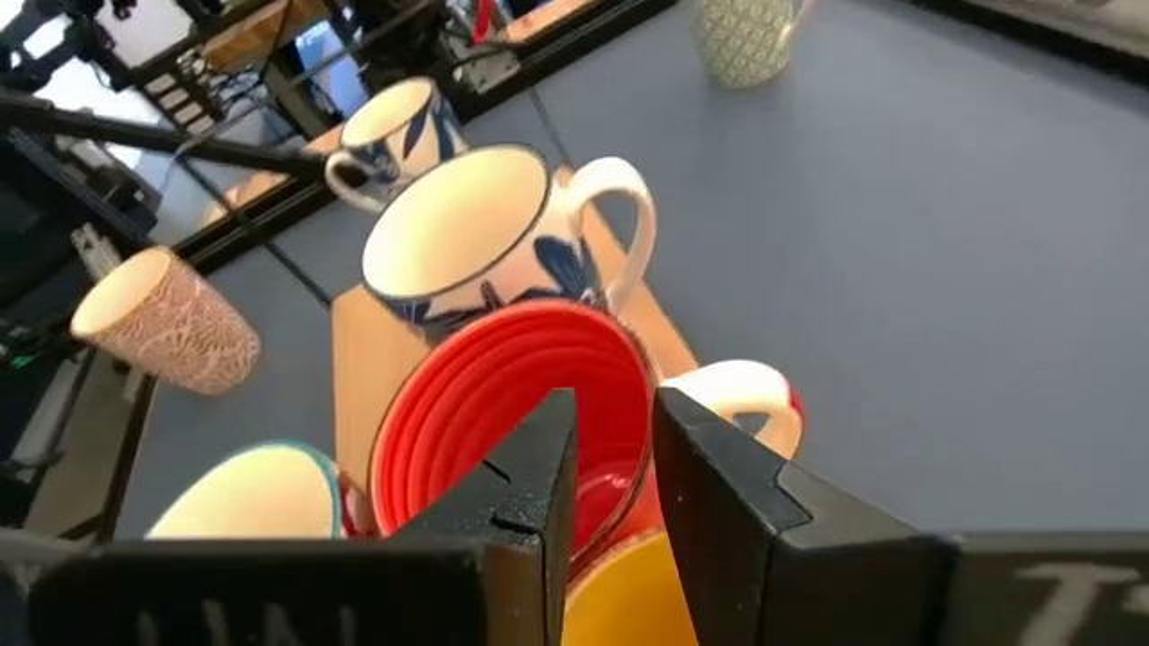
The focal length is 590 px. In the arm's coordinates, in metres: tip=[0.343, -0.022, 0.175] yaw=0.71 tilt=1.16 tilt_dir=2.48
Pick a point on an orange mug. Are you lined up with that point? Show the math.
Orange mug: pixel (618, 602)
Going straight down, the gripper lands: below the picture
Error right in the picture ≈ -0.020 m
Error up in the picture ≈ -0.017 m (measured in the arm's xy plane; from this camera angle, the point appears above the landing spot)
Picture right, in the arm's axes = (cos(yaw), sin(yaw)) = (cos(0.71), sin(0.71)) = (0.758, 0.652)
Picture up, in the arm's axes = (-sin(yaw), cos(yaw)) = (-0.652, 0.758)
Move = error right × picture right + error up × picture up = -0.020 × (0.758, 0.652) + (-0.017) × (-0.652, 0.758) = (-0.004, -0.026) m
New position = tip + move = (0.343, -0.022) + (-0.004, -0.026) = (0.339, -0.048) m
Length of the move = √((-0.004)² + (-0.026)²) = 0.026 m
Lined up (within 0.02 m)? 0.026 ≥ 0.02, so no
